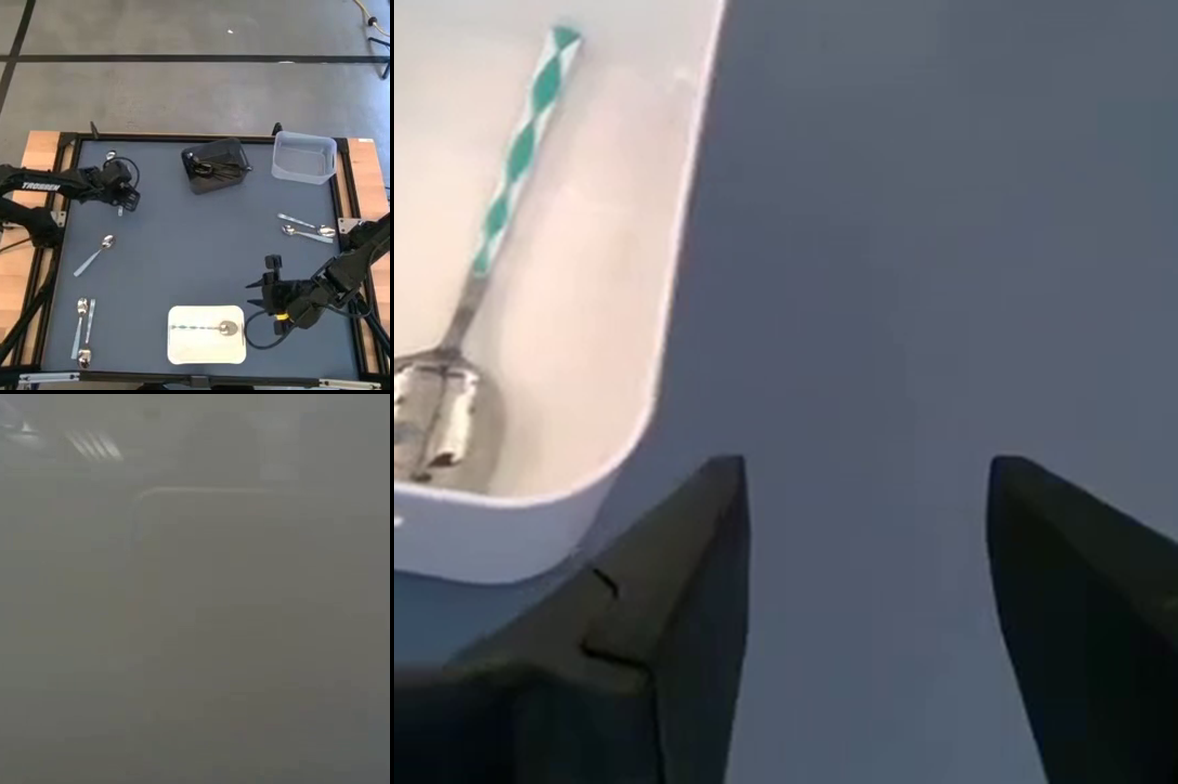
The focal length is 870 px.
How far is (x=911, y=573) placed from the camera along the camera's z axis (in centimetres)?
24.5

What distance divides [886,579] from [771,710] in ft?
0.157

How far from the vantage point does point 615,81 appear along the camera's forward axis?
0.294 meters

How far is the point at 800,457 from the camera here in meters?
0.253

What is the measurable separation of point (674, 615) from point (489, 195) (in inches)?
9.00

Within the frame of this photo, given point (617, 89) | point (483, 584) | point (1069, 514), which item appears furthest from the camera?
point (617, 89)

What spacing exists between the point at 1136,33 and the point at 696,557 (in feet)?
1.291

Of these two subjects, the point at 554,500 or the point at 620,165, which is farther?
the point at 620,165

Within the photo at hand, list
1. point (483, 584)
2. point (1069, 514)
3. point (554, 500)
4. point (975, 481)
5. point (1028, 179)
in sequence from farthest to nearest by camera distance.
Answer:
point (1028, 179), point (975, 481), point (483, 584), point (554, 500), point (1069, 514)

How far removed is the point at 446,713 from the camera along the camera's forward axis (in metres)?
0.036

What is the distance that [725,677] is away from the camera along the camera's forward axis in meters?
0.089

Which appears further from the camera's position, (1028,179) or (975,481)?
(1028,179)

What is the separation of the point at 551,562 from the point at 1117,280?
22.0 cm

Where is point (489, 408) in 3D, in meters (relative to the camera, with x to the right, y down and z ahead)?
(-0.079, 0.005, 0.233)

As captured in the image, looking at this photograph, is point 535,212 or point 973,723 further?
point 535,212

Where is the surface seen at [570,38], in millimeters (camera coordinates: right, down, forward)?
(-72, -118, 289)

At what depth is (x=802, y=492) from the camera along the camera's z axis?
248 millimetres

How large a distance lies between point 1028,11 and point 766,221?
0.586 feet

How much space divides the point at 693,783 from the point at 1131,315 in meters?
0.276

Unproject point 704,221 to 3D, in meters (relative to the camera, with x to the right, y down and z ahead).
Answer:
(-0.027, -0.055, 0.283)

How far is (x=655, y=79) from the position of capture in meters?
0.297

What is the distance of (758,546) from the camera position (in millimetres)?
238

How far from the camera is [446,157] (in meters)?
0.267
